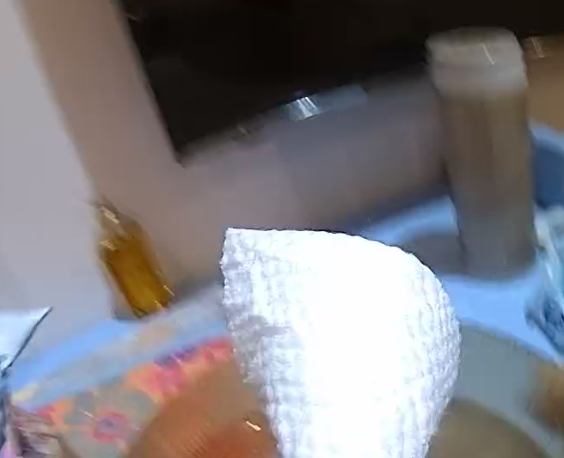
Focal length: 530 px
(1) How far away does the spot at pixel (532, 245) sit from the point where this was shot?
(A) 43.6 centimetres
(B) 15.3 centimetres
(C) 25.8 centimetres
Solution: (A) 43.6 centimetres
(2) How far off is the spot at pixel (129, 198) from whoever took this picture?
(A) 31.2 centimetres
(B) 53.2 centimetres
(C) 90.8 centimetres
(D) 18.3 centimetres
Solution: (B) 53.2 centimetres
(3) How much distance separates the camera from the spot at pixel (74, 202)?
(A) 29.0 centimetres
(B) 92.3 centimetres
(C) 164.8 centimetres
(D) 51.7 centimetres
Solution: (D) 51.7 centimetres
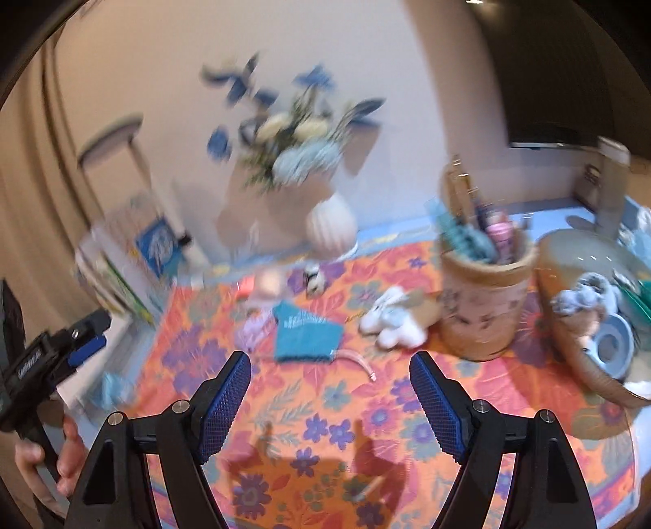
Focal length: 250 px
(4) How far away does the spot at pixel (329, 71) sit from the point where this was shot?
(A) 33.0 centimetres
(B) 21.9 centimetres
(C) 49.8 centimetres
(D) 75.3 centimetres
Solution: (A) 33.0 centimetres
(5) How far off is the spot at pixel (215, 318) from whoever took this picture?
(A) 22.1 centimetres
(B) 45.1 centimetres
(C) 92.0 centimetres
Solution: (B) 45.1 centimetres
(6) How much distance separates the camera from the spot at pixel (511, 390)?
(A) 7.4 centimetres
(B) 11.8 centimetres
(C) 4.6 centimetres
(D) 18.9 centimetres
Solution: (D) 18.9 centimetres
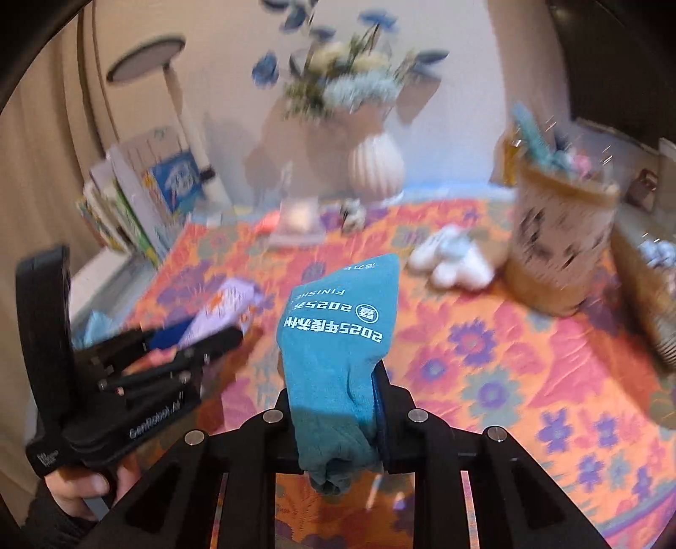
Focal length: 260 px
(7) How far away does the spot at pixel (217, 457) sit from the point where this was shot?
(A) 15.6 centimetres
(B) 6.3 centimetres
(C) 24.5 centimetres
(D) 9.9 centimetres
Solution: (B) 6.3 centimetres
(8) How far off is the spot at pixel (299, 360) from whoever took this picture?
(A) 97.0 centimetres
(B) 9.5 centimetres
(C) 44.7 centimetres
(D) 20.6 centimetres
Solution: (B) 9.5 centimetres
(9) How much distance separates the camera from the spot at pixel (302, 482)?
(A) 22.4 centimetres
(B) 13.5 centimetres
Solution: (B) 13.5 centimetres
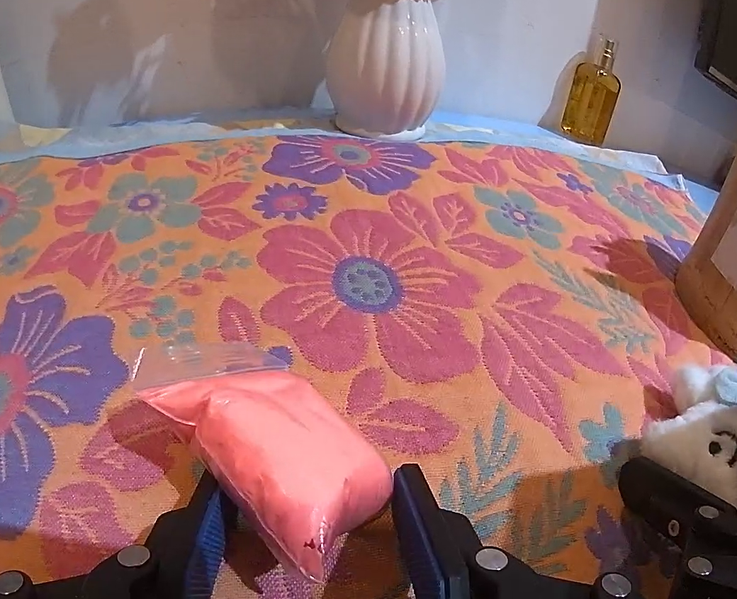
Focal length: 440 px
(10) How far away does the spot at pixel (144, 99) sit from the point where this was shot?
(A) 35.2 centimetres
(B) 143.6 centimetres
(C) 71.1 centimetres
Solution: (A) 35.2 centimetres
(11) How far off is the spot at pixel (188, 582) from whoever took this picture?
(A) 3.5 centimetres
(B) 2.1 centimetres
(C) 6.1 centimetres
(D) 1.2 centimetres
Solution: (C) 6.1 centimetres
(12) How much distance separates the camera from the spot at pixel (193, 51)?
(A) 5.9 centimetres
(B) 18.9 centimetres
(C) 10.6 centimetres
(D) 33.8 centimetres
Solution: (D) 33.8 centimetres
